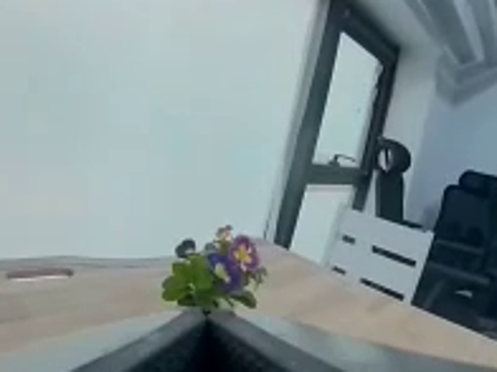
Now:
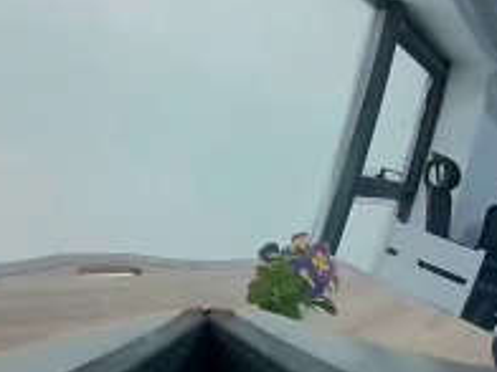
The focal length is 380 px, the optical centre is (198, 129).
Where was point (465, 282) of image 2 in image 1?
[415, 264]
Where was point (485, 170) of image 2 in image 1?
[437, 152]
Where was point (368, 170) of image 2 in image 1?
[320, 158]
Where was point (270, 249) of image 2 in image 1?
[186, 245]
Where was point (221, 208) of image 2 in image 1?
[169, 204]
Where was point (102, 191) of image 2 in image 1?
[44, 194]
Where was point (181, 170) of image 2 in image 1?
[124, 169]
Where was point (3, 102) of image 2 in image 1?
out of view
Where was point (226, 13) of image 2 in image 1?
[162, 10]
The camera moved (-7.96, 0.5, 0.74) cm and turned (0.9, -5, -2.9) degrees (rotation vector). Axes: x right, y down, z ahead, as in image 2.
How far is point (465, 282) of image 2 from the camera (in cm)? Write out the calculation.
In image 1: (415, 264)
Lens distortion: too large to triangulate
Depth by eye ≈ 107.3 cm
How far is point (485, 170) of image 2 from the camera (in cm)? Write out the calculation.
In image 1: (437, 152)
Lens distortion: too large to triangulate
Depth by eye ≈ 262.8 cm
